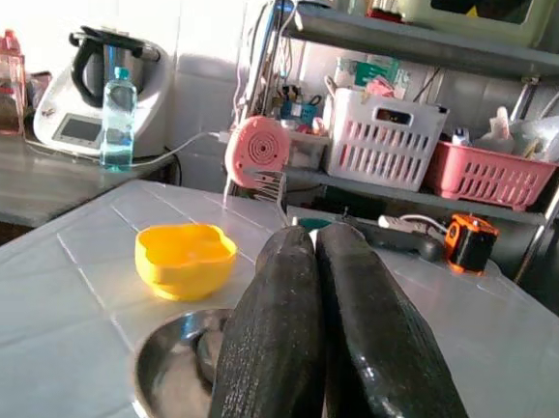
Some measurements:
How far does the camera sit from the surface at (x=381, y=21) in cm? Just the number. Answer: 79.6
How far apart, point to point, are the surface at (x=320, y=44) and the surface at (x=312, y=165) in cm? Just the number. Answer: 43.9
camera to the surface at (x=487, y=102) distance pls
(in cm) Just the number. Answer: 119.0
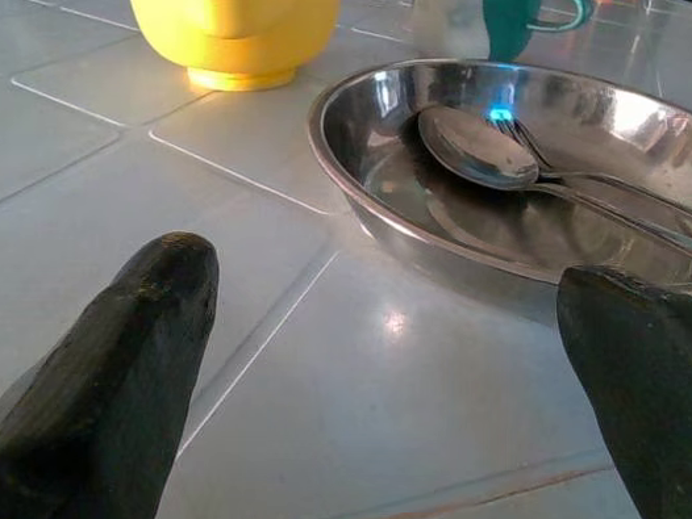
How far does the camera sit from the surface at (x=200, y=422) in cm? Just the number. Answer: 12.4
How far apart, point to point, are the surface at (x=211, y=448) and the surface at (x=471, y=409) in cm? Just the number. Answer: 6.2
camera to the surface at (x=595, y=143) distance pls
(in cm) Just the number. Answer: 22.9
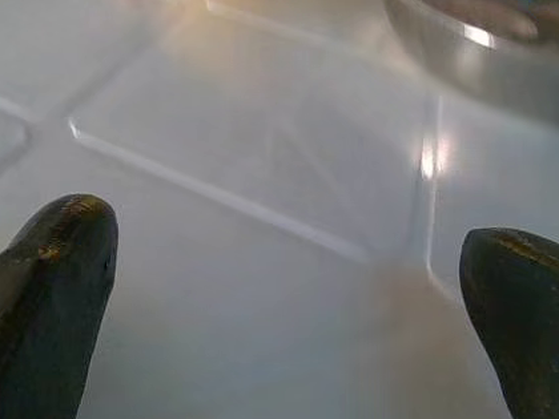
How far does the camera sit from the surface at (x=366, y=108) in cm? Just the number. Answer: 19.1
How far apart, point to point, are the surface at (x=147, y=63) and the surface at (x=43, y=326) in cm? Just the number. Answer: 15.1
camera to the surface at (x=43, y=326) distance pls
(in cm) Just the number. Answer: 6.6
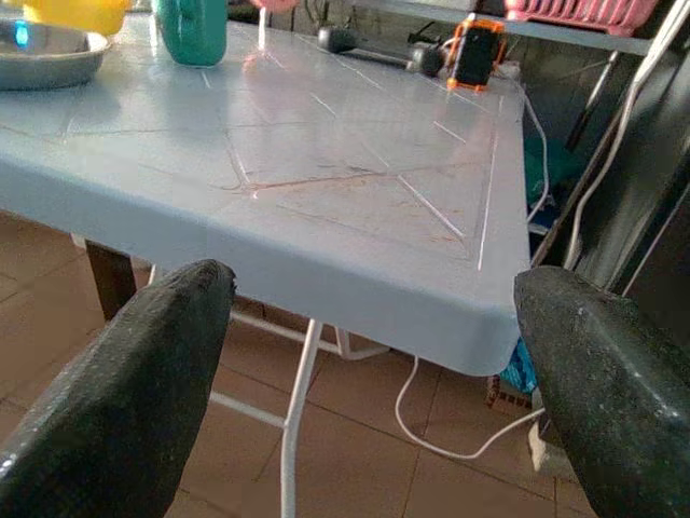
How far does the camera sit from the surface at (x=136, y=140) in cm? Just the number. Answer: 30.0
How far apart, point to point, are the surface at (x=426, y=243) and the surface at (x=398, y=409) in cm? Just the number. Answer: 83.7
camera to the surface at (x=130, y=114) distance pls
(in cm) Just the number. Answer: 34.1
